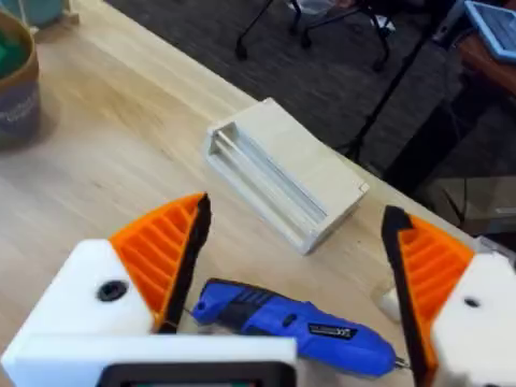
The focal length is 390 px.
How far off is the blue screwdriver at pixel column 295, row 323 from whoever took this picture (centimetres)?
37.3
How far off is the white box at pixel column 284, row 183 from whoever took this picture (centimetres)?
47.7
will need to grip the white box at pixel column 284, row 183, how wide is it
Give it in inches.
4.8
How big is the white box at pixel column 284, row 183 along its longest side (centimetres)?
18.5
